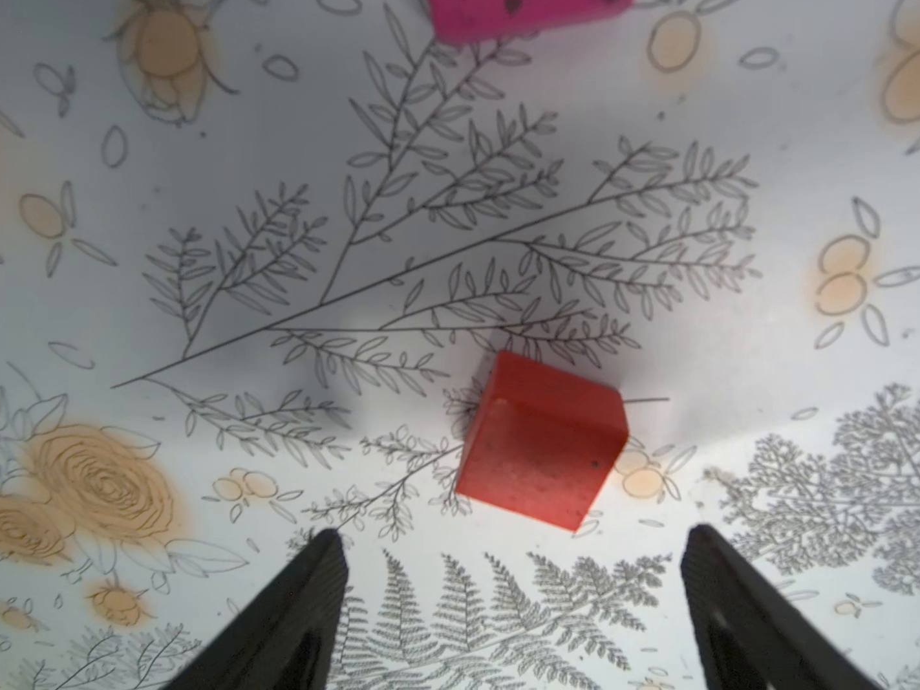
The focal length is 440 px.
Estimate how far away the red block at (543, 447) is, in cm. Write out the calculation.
Real size ≈ 3.2 cm
Edge pixels: (520, 514), (569, 373)
Apparent size = √((569 - 520)² + (514 - 373)²) = 149 px
Distance = focal length · real size / apparent size = 440 · 3.2 / 149 = 9.4 cm
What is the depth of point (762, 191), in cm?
8.2
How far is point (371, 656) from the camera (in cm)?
15.3
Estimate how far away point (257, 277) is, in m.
0.096
